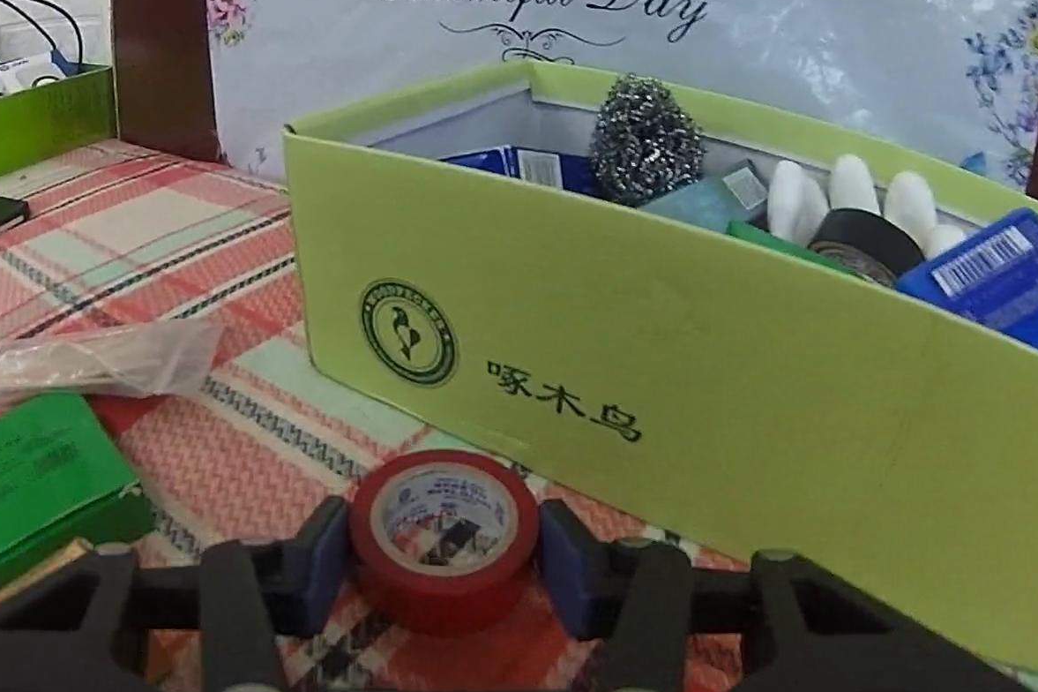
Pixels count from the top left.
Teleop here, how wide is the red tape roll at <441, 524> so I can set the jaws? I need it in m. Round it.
0.04 m
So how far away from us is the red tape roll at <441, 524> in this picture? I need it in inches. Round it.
6 in
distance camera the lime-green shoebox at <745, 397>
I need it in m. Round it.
0.14 m
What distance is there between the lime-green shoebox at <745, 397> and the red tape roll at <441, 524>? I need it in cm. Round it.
8 cm
